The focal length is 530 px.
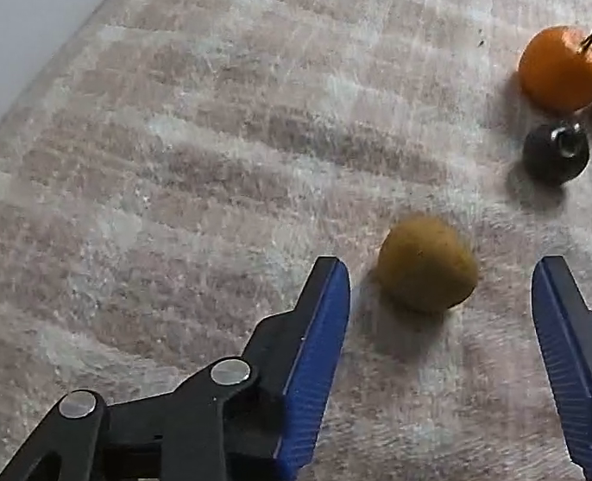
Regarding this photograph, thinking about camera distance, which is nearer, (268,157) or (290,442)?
(290,442)

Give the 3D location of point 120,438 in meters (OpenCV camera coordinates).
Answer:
(-0.029, 0.032, 0.078)

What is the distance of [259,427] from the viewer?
3.19 inches

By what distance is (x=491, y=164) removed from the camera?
17.8 centimetres

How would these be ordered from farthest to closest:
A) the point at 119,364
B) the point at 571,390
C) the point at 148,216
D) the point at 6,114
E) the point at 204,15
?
the point at 204,15 → the point at 6,114 → the point at 148,216 → the point at 119,364 → the point at 571,390

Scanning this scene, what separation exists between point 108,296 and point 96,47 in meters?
0.103

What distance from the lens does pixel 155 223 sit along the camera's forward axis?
15.4 cm

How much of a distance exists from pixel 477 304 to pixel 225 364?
0.088 m

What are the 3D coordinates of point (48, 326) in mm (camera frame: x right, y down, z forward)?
(-69, 26, 134)

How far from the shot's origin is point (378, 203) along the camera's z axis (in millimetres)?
165

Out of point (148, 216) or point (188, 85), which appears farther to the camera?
point (188, 85)

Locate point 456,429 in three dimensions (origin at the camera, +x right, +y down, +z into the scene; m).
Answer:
(0.039, 0.052, 0.131)

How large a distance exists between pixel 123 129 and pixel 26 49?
0.061 metres

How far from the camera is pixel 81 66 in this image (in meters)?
0.183

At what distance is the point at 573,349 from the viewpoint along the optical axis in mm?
82

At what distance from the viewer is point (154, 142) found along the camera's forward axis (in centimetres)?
16.8

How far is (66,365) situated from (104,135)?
76 millimetres

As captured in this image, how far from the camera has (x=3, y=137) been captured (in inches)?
6.60

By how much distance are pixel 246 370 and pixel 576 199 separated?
0.476ft

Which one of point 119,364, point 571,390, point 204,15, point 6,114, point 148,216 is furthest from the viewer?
point 204,15

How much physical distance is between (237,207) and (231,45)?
72 millimetres

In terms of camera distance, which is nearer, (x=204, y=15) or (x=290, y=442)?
(x=290, y=442)

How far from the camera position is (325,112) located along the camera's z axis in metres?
0.182
